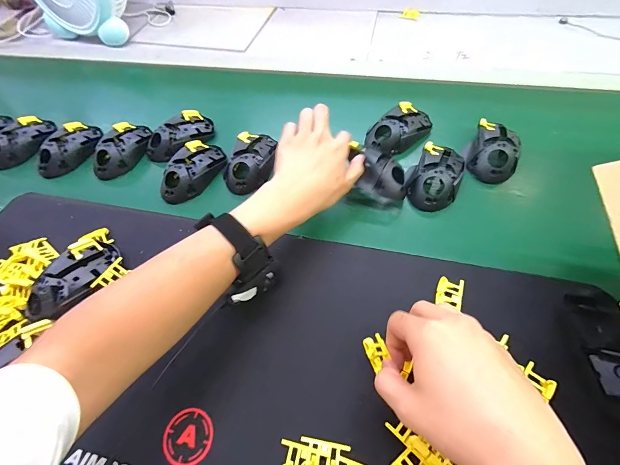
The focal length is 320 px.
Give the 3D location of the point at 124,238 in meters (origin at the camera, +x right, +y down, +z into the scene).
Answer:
(-0.255, 0.008, 0.438)

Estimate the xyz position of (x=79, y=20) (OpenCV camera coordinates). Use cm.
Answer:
(-53.1, -48.8, 73.3)

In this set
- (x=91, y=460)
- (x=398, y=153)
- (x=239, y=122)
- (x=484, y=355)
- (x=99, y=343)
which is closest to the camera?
(x=484, y=355)

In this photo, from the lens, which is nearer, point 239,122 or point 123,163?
point 123,163

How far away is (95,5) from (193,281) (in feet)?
2.60

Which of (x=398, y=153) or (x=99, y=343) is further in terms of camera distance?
(x=398, y=153)

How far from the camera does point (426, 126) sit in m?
0.50

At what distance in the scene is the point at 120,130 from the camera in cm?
54.4

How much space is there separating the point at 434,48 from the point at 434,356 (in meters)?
0.65

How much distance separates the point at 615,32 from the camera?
670 millimetres

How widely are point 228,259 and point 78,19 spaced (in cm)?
81.6

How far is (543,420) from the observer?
0.19 meters

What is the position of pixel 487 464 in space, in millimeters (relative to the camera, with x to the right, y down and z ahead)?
(101, 131, 180)

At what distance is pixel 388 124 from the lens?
0.49m

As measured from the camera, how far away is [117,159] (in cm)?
51.0

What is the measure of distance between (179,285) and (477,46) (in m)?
0.73

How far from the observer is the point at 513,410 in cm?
18.7

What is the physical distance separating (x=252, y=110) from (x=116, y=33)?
0.35 meters

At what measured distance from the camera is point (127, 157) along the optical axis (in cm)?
51.8

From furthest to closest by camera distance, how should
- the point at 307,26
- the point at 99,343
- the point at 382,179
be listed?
the point at 307,26, the point at 382,179, the point at 99,343

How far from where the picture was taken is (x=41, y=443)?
0.19m

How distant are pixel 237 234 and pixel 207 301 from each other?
4.22 inches

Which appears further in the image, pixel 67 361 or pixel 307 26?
pixel 307 26
